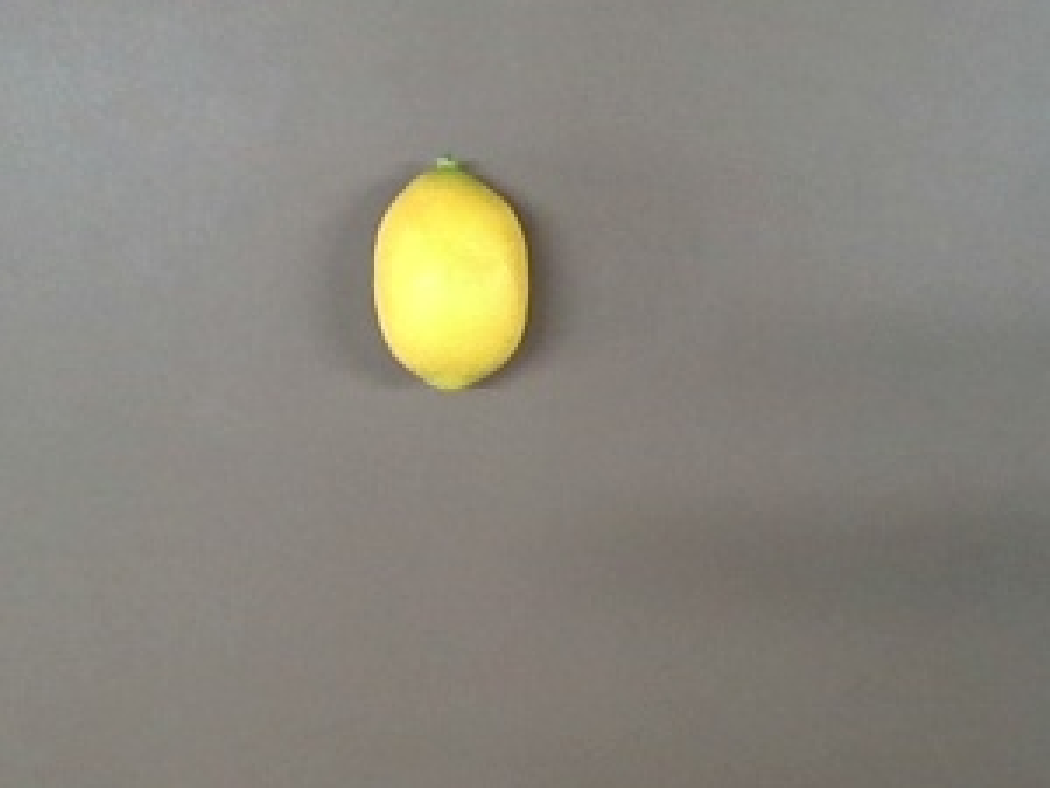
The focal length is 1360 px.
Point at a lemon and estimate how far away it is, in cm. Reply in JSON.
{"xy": [453, 239], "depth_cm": 52.7}
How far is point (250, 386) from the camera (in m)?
0.589
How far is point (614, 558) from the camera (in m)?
0.595
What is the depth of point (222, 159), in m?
0.579
